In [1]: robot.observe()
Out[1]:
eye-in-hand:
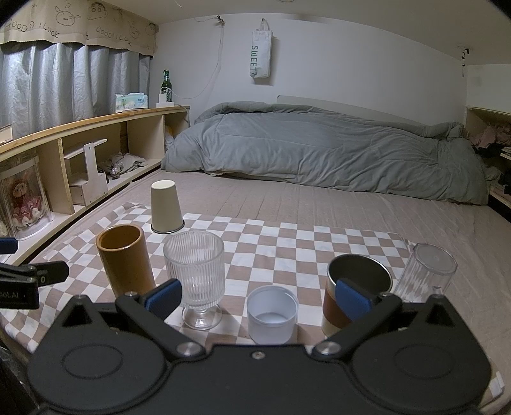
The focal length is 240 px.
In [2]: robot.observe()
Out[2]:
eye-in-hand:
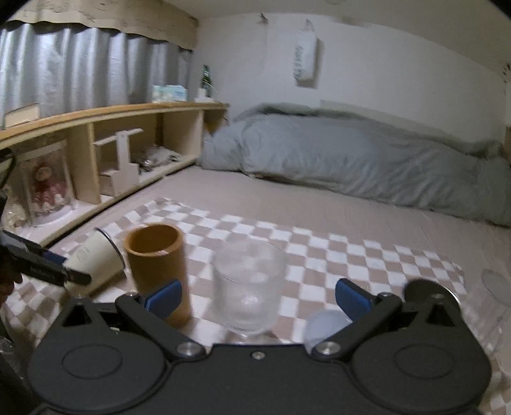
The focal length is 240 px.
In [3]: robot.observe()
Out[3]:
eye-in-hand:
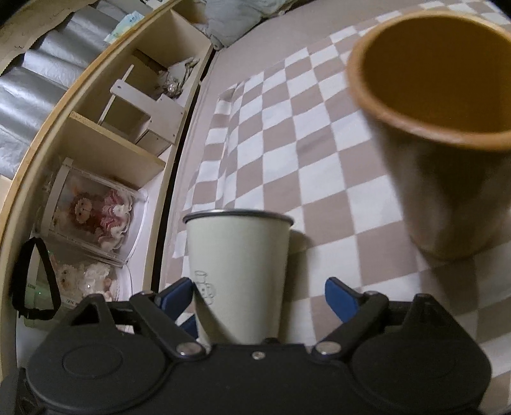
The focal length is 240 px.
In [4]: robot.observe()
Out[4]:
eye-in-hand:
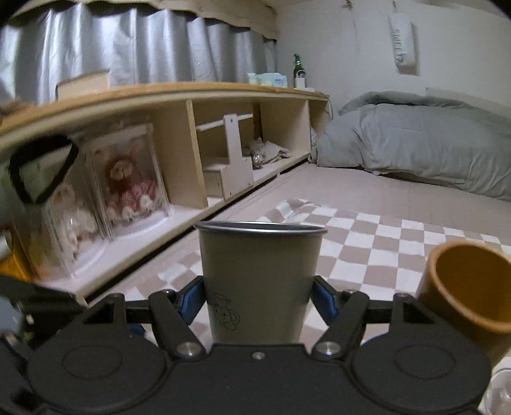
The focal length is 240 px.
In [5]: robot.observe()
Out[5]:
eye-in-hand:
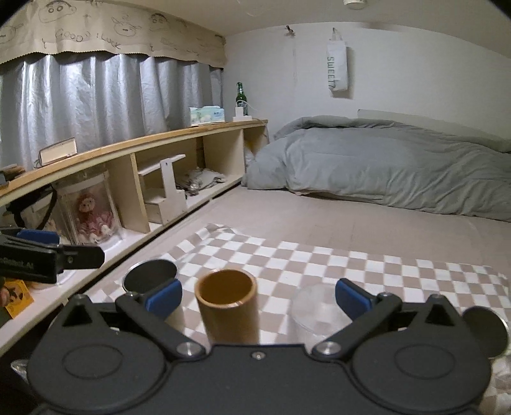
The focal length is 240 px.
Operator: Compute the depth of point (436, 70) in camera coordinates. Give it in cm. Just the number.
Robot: 88.6
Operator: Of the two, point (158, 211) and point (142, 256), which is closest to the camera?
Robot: point (142, 256)
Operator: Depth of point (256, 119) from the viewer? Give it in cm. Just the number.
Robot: 128.9
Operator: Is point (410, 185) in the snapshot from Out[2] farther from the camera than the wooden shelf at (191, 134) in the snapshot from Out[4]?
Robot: Yes.
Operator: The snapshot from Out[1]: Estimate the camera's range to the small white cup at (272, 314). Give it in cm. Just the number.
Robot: 32.2
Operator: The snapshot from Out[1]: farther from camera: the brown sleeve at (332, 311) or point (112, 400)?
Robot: brown sleeve at (332, 311)
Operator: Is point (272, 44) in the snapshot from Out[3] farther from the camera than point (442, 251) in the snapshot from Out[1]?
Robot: Yes.
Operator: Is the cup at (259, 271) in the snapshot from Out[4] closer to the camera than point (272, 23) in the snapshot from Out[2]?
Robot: Yes.
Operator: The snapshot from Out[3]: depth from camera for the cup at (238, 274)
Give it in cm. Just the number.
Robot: 12.3
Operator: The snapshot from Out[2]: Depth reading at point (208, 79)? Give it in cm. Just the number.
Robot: 129.4
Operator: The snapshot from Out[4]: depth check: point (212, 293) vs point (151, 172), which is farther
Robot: point (151, 172)
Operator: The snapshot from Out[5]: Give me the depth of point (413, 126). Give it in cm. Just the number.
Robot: 107.5
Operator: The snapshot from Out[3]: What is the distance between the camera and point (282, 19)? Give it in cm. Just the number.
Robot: 56.7
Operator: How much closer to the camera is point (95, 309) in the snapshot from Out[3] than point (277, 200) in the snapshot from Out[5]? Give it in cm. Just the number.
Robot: 94.2
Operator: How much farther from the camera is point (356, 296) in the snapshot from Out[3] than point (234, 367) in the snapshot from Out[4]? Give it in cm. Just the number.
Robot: 4.9
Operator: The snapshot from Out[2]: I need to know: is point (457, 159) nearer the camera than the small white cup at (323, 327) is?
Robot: No.
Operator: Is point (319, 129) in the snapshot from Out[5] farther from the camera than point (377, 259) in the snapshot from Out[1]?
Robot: Yes.
